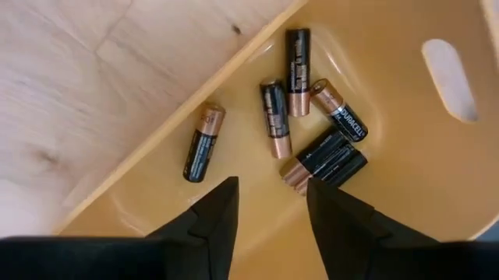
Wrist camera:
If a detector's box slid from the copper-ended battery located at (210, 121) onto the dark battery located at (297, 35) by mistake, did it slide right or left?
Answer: right
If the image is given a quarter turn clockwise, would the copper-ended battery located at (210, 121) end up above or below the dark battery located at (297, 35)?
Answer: above
